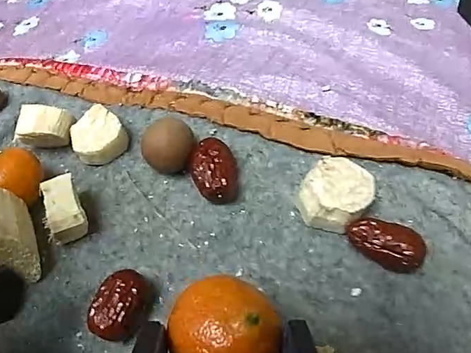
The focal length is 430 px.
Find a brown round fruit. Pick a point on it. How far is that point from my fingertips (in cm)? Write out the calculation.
Where the fingertips would meet: pixel (225, 345), depth ≈ 12.9 cm
Brown round fruit: pixel (169, 140), depth ≈ 17.7 cm
Ahead = object depth - fingertip depth = 17.7 - 12.9 = 4.8 cm
Right of the fingertips ≈ -2.3 cm
Down from the fingertips ≈ -7.3 cm
Total distance = √(ahead² + right² + down²) = √(4.8² + (-2.3)² + (-7.3)²) = 9.0 cm
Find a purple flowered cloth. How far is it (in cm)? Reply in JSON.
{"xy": [375, 46], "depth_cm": 23.6}
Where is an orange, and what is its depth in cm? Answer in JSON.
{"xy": [224, 326], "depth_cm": 10.9}
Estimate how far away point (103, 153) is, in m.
0.190
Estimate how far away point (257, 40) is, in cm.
25.0
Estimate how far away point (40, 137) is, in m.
0.192
